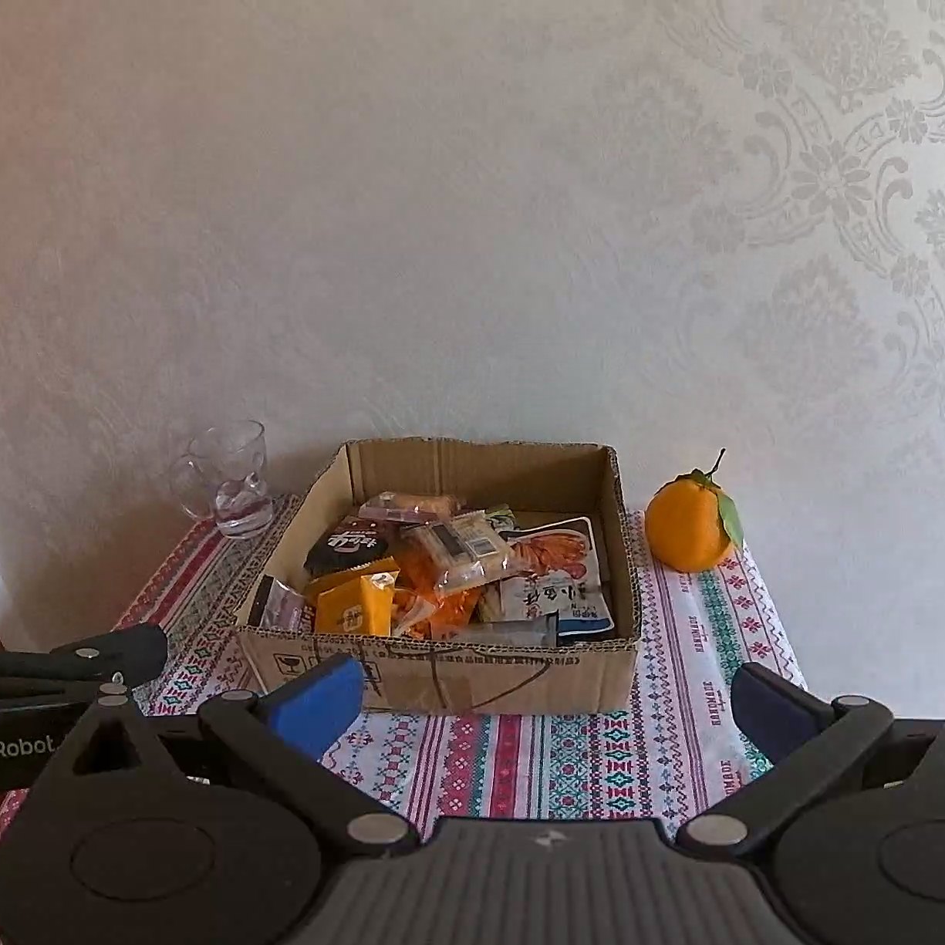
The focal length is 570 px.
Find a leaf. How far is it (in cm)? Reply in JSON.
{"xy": [728, 510], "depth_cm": 46.6}
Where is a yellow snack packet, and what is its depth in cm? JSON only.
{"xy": [359, 604], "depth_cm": 34.0}
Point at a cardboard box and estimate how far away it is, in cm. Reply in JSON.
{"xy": [548, 482], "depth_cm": 52.7}
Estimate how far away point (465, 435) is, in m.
0.53
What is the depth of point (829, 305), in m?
0.46
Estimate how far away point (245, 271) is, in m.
0.43
